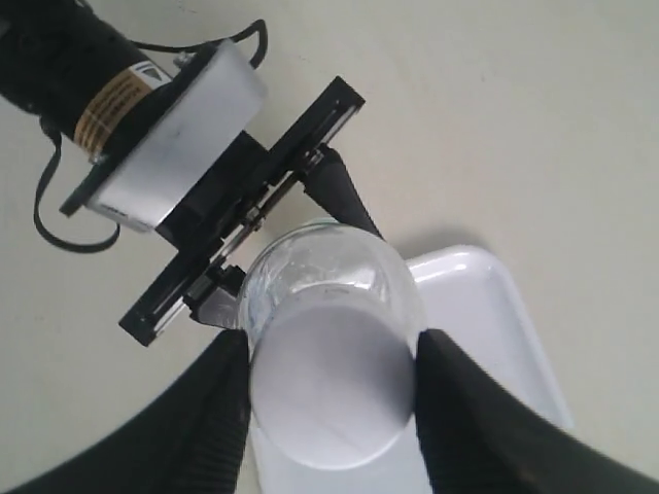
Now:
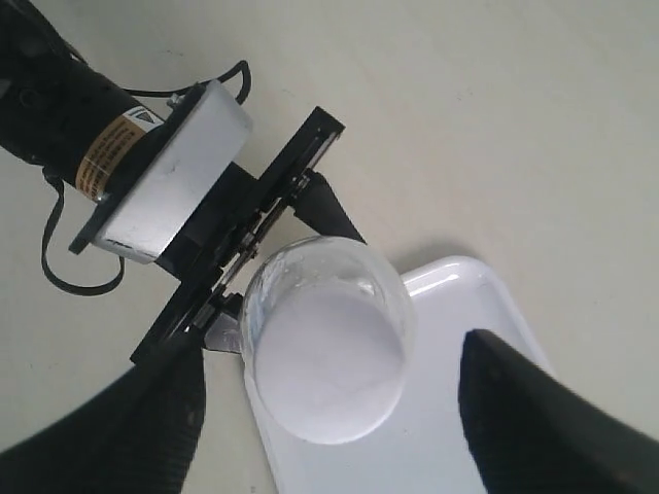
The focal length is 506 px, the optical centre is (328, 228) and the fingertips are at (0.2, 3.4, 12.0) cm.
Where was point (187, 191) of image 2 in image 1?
[193, 159]
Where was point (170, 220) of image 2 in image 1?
[171, 189]
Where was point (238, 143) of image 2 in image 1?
[250, 111]
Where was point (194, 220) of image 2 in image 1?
[197, 190]
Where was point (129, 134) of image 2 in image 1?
[134, 90]
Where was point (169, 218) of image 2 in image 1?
[170, 187]
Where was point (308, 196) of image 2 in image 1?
[320, 173]
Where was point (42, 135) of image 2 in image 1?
[41, 82]
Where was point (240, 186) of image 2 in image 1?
[249, 157]
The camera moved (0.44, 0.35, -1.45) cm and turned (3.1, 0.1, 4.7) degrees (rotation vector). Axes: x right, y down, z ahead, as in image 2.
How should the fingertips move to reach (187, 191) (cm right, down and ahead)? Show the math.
Match in image 1: (193, 159)
Lens distortion: small
Without the rotation = (193, 159) rotated by (-3.1, -0.1, -4.7) degrees = (189, 198)
Shift in y = 198 - 191 = 7 px, too small to triangulate
Depth: about 18.6 cm
Right of the camera = (x - centre x) * depth / focal length = (187 - 328) * 18.6 / 506 = -5.2 cm
Down from the camera = (y - centre y) * depth / focal length = (191 - 228) * 18.6 / 506 = -1.4 cm
Offset = (right, down, depth) - fingertips = (-5.2, -1.4, 18.6) - (0.2, 3.4, 12.0) = (-5.4, -4.8, 6.6) cm
Between the fingers? no
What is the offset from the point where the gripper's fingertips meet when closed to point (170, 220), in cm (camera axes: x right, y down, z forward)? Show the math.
Match in image 1: (171, 189)
Lens distortion: small
Without the rotation = (171, 189) rotated by (-3.1, -0.1, -4.7) degrees = (169, 229)
Shift in y = 229 - 220 = 9 px, too small to triangulate
Depth: about 18.6 cm
Right of the camera = (x - centre x) * depth / focal length = (170 - 328) * 18.6 / 506 = -5.8 cm
Down from the camera = (y - centre y) * depth / focal length = (220 - 228) * 18.6 / 506 = -0.3 cm
Offset = (right, down, depth) - fingertips = (-5.8, -0.3, 18.6) - (0.2, 3.4, 12.0) = (-6.0, -3.7, 6.6) cm
Between the fingers? no
